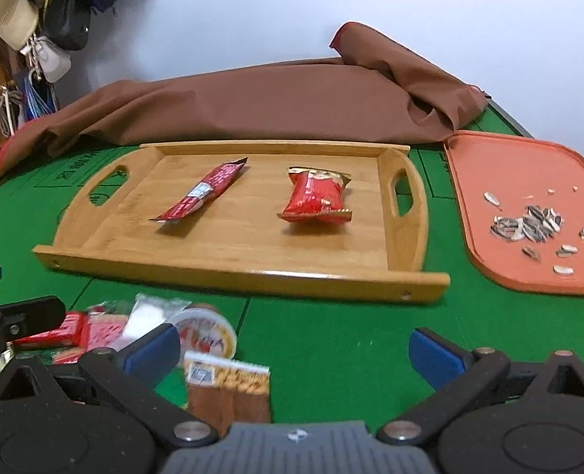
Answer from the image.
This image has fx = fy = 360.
Operator: Which one is closer to the lens, pixel (155, 3) or pixel (209, 278), in this image? Tell me briefly.
Robot: Between pixel (155, 3) and pixel (209, 278), the one more in the foreground is pixel (209, 278).
Operator: In terms of depth, which comes first from the camera: pixel (50, 72) or pixel (184, 330)? Tell me briefly.
Robot: Of pixel (50, 72) and pixel (184, 330), the lower depth value goes to pixel (184, 330).
Operator: How much farther than pixel (547, 380) is pixel (279, 101) from the camera? Report lengths in mm. Tell me briefly.
Robot: Relative to pixel (547, 380), pixel (279, 101) is further back by 486 mm.
Operator: How far is pixel (279, 101) to pixel (252, 124)? Report lengths in mm. Tell me briefly.
Robot: The estimated distance from pixel (252, 124) to pixel (279, 101) is 67 mm.
Operator: Report the depth value at pixel (252, 124). Report lengths in mm. Tell me briefly.
Robot: From the lens, pixel (252, 124) is about 525 mm away.
Operator: How far is it from pixel (547, 380) over to pixel (50, 72)? Report lengths in mm. Tell me briefly.
Robot: Straight-line distance, pixel (547, 380) to pixel (50, 72): 1063 mm.
